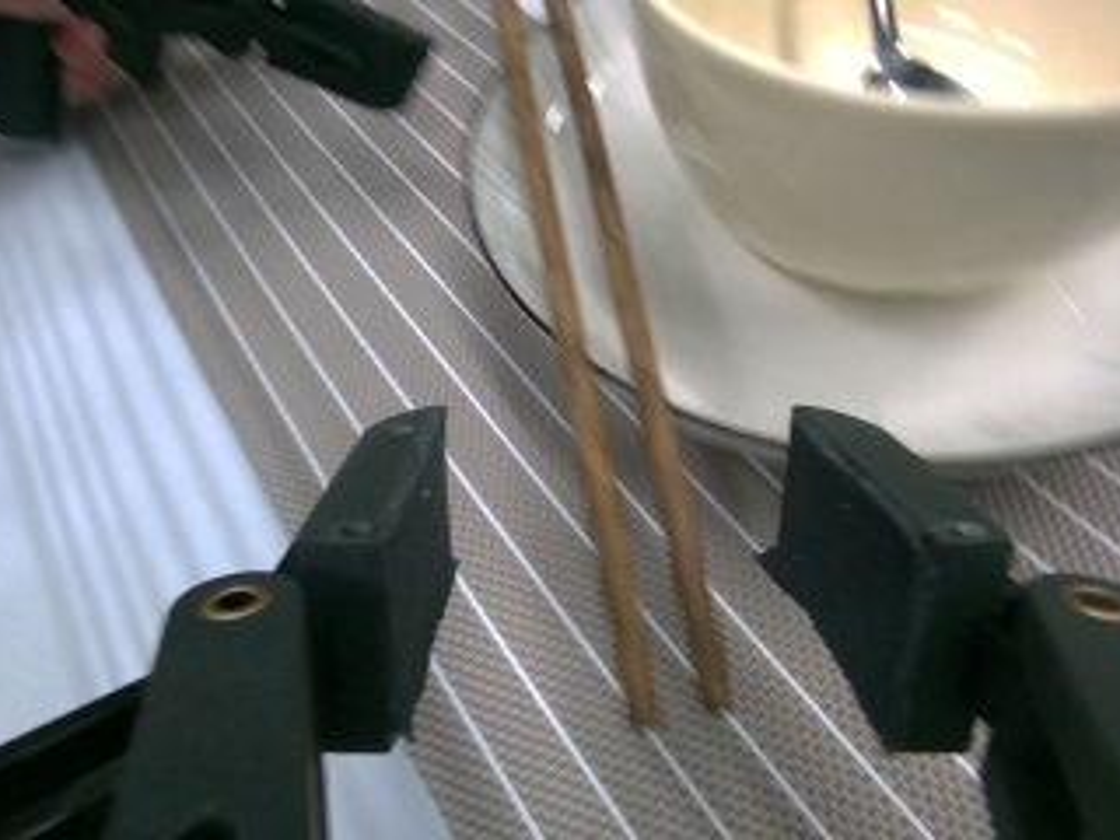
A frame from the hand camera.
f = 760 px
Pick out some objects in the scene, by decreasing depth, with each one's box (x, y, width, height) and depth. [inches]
brown wooden chopstick: [546, 0, 186, 710], 7.6 in
metal spoon: [864, 0, 109, 102], 6.5 in
brown wooden chopstick: [497, 0, 161, 728], 5.8 in

